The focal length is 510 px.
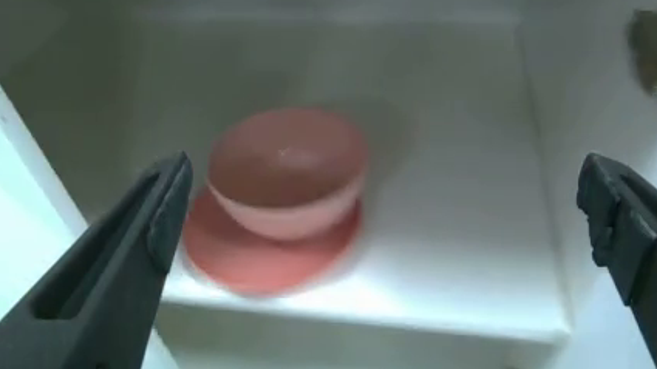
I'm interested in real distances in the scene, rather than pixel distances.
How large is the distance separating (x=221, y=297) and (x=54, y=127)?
35.6 centimetres

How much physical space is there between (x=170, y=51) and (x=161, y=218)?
2.142 ft

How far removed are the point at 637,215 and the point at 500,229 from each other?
362 mm

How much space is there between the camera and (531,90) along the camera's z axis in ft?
1.83

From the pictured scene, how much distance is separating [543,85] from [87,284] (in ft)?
1.65

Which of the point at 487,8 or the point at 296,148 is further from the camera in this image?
the point at 487,8

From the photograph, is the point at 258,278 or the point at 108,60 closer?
the point at 258,278

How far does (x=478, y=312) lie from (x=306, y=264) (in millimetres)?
146

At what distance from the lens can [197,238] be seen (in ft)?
1.51

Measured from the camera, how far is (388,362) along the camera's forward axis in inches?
25.80

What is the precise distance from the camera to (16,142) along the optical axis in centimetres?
31.9

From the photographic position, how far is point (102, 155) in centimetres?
58.6

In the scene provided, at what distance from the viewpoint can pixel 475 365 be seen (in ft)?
2.08

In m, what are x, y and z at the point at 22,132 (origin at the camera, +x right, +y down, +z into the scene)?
(-0.195, -0.033, 0.327)

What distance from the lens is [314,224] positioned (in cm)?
42.2

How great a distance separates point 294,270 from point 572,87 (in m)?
0.28

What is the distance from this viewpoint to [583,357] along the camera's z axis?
1.136 feet

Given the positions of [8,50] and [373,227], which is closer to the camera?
[373,227]

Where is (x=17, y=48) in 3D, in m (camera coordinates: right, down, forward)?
(-0.436, -0.191, 0.718)

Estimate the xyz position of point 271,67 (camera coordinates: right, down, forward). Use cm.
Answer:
(-7.5, -15.1, 65.4)

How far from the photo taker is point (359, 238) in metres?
0.46
